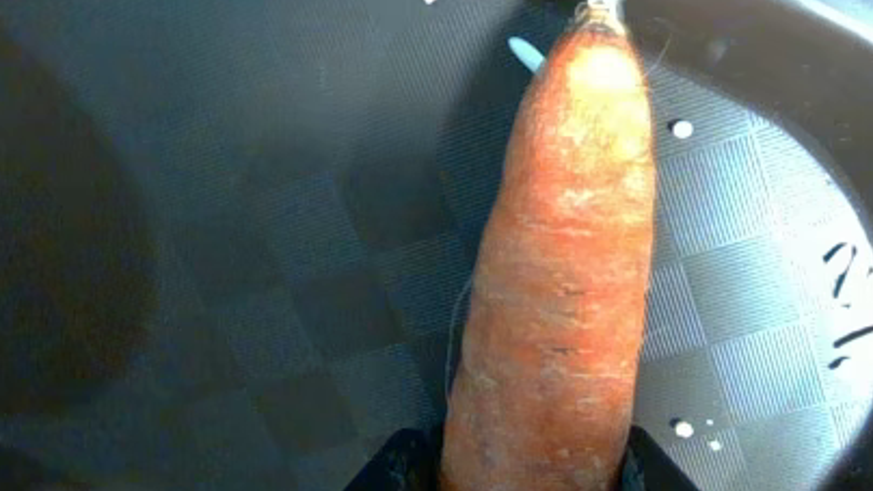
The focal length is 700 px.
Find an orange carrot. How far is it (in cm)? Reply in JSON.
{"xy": [536, 429], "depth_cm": 7.3}
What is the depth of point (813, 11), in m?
0.063
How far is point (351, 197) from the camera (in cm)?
8.8
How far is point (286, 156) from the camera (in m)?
0.088
